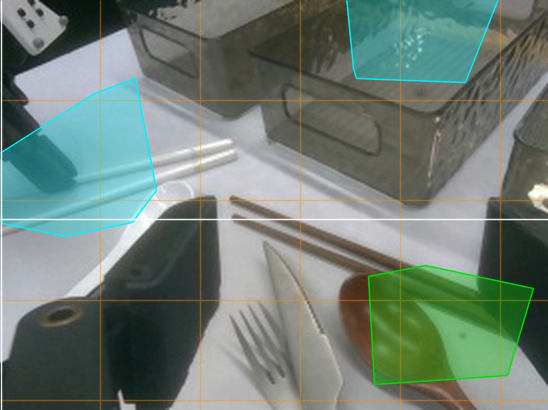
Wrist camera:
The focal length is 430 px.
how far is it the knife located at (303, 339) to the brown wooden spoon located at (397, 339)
About 0.046 metres
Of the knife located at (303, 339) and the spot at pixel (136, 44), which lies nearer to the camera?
The knife located at (303, 339)
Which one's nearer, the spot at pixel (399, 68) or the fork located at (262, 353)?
The fork located at (262, 353)
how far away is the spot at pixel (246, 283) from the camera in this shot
About 0.264 metres
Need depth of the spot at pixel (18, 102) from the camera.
About 0.324 metres
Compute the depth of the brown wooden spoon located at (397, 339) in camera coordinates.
About 0.206 metres
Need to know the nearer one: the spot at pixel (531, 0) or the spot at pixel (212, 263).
The spot at pixel (212, 263)
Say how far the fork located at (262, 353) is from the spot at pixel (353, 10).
About 0.305 metres
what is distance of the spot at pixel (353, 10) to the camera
About 0.381 metres
